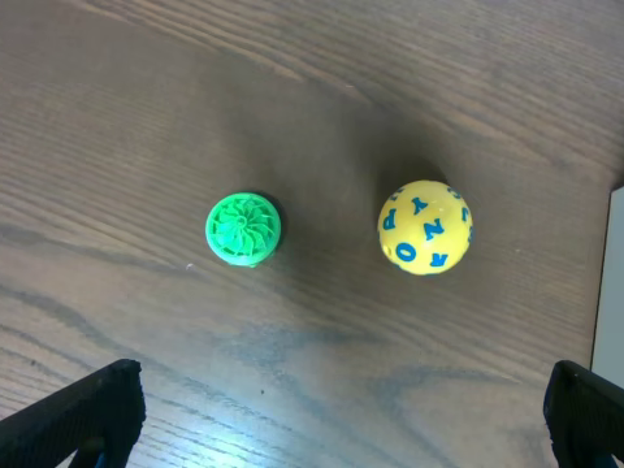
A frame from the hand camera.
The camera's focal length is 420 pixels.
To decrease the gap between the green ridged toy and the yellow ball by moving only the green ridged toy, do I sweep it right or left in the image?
right
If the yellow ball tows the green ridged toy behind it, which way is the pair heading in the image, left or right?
right
